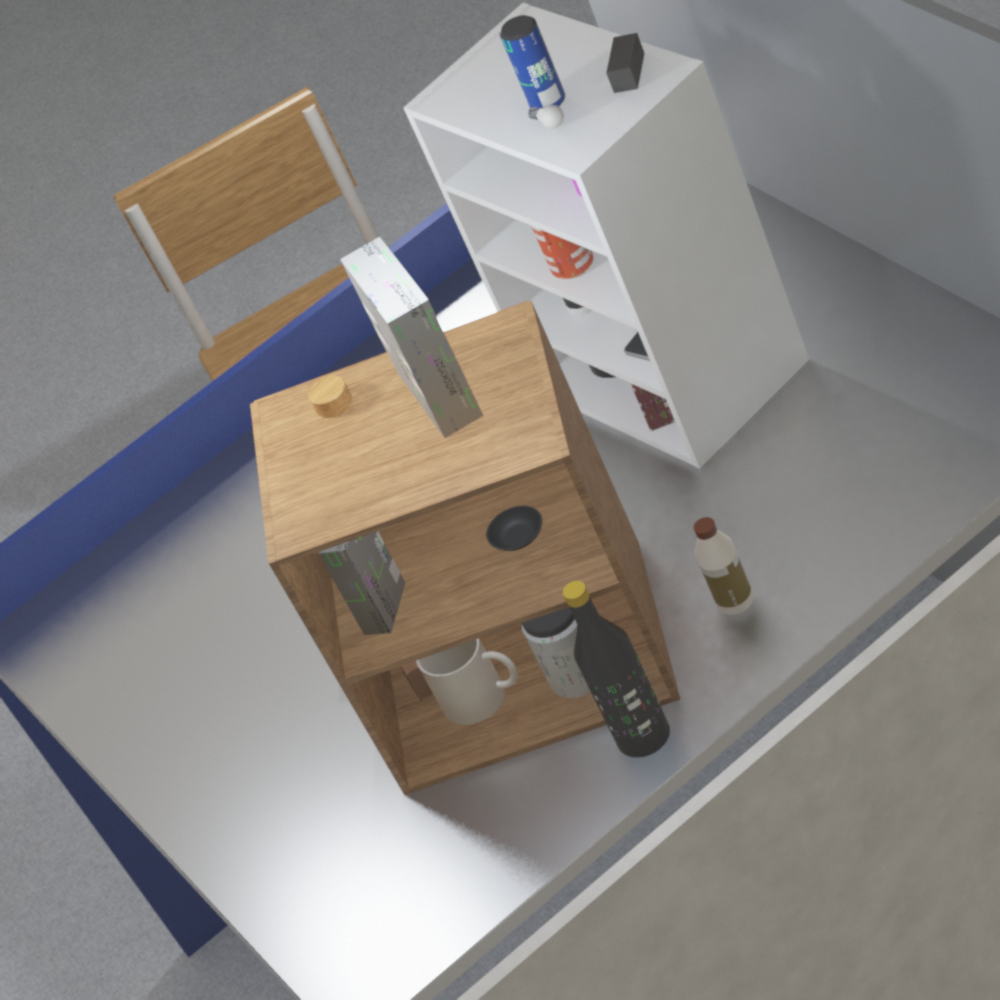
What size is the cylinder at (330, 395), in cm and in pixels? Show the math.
Actual span ~ 5.0 cm
Endpoints: (313, 405), (347, 387)
Span in pixels = sqrt((347 - 313)**2 + (405 - 387)**2) = 38 px
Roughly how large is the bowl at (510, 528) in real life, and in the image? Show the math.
Actual span ~ 7.2 cm
Endpoints: (487, 528), (540, 528)
Span in pixels = 540 - 487 = 53 px
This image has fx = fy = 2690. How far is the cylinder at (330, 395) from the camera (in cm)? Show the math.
Depth = focal length * actual span / span in pixels = 2690 * 5.0 / 38 = 353.9 cm
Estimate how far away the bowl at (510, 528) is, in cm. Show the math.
Depth = focal length * actual span / span in pixels = 2690 * 7.2 / 53 = 365.4 cm
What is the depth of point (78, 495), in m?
4.228
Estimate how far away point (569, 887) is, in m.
4.622
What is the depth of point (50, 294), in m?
6.384
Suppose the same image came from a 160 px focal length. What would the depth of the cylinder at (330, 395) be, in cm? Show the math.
Depth = focal length * actual span / span in pixels = 160 * 5.0 / 38 = 21.1 cm
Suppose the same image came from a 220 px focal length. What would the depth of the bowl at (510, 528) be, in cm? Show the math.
Depth = focal length * actual span / span in pixels = 220 * 7.2 / 53 = 29.9 cm
